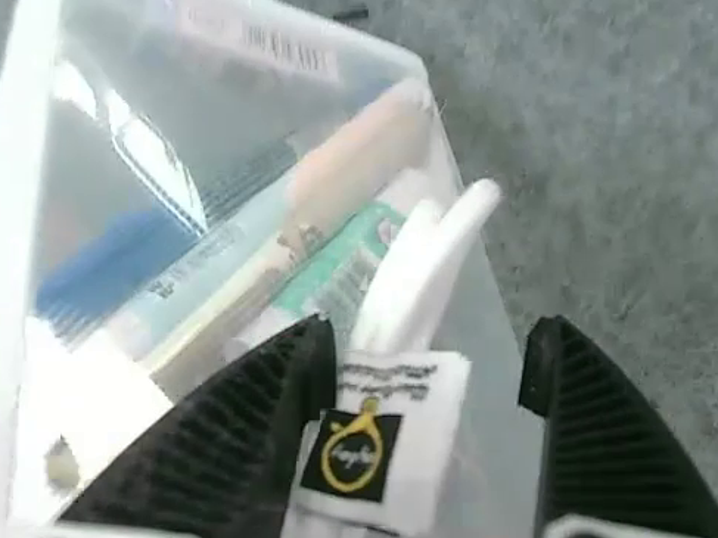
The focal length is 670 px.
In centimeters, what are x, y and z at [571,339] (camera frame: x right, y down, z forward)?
(3.9, 1.3, 12.1)

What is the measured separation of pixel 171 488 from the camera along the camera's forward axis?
90mm

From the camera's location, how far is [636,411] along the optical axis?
0.330 ft

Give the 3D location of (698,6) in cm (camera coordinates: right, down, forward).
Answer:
(11.4, -8.8, 21.9)

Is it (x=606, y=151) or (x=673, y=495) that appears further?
(x=606, y=151)

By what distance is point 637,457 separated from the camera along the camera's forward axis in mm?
91

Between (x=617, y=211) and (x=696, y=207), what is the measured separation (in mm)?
28

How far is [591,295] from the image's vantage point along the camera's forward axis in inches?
9.86

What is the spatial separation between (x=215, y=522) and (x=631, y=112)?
0.203m

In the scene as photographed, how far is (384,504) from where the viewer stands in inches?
4.45

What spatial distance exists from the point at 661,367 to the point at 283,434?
7.66 inches

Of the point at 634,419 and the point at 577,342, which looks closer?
the point at 634,419

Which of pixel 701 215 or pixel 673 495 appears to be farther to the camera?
pixel 701 215

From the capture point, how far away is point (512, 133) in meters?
0.237

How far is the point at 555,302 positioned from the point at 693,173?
67mm

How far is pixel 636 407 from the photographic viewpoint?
10.1 centimetres

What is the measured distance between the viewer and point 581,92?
0.231 metres
